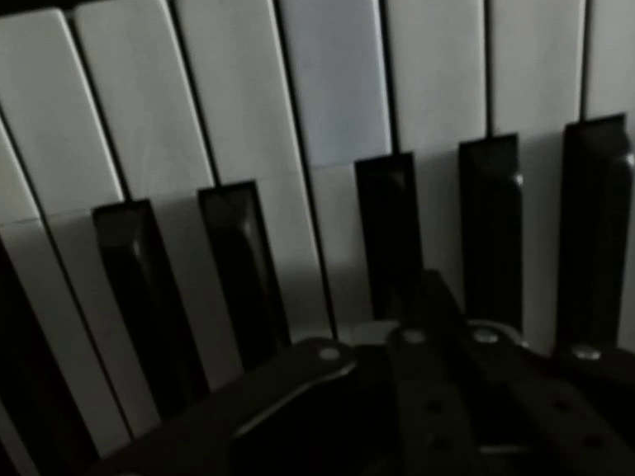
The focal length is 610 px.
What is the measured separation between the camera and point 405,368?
11.5 centimetres

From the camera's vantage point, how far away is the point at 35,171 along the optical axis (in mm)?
151

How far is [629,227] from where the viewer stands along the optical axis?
17.3cm

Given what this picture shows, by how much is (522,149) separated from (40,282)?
0.135 meters

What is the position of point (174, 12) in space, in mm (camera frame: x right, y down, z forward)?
(-33, -52, 139)

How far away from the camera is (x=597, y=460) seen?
0.085 meters

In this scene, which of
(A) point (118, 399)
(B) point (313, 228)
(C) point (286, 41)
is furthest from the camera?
(A) point (118, 399)

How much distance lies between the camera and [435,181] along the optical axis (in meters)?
0.161

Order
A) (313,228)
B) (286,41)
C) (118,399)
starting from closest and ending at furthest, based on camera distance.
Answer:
(286,41) < (313,228) < (118,399)

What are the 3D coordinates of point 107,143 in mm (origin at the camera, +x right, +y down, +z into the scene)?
(-53, -24, 151)

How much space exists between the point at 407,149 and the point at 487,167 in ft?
0.067

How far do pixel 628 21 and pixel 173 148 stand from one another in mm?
114

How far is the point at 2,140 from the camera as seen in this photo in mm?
147

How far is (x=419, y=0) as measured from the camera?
141 millimetres

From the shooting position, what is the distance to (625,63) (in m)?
0.151

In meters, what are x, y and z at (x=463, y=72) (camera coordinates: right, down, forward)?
(0.035, -0.040, 0.149)

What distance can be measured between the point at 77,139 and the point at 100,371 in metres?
0.073

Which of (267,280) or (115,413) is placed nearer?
(267,280)

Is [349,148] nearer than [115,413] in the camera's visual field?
Yes

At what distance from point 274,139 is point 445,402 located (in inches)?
3.19

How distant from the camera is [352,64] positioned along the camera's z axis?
0.146 meters

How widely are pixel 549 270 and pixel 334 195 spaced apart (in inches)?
2.64

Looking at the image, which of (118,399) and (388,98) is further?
(118,399)
